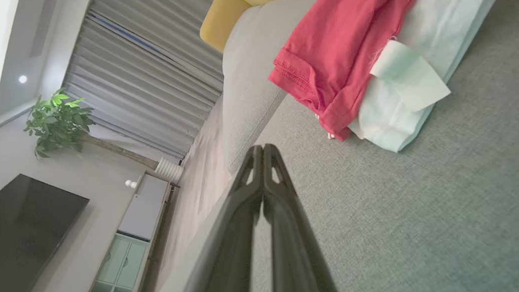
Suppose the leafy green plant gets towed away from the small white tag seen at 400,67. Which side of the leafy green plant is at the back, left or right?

right

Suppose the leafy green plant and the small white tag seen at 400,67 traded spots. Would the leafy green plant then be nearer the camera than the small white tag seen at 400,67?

yes

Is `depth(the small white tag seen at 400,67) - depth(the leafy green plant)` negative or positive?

negative

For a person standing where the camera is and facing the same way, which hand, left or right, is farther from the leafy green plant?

right

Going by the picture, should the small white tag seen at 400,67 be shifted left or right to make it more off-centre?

right

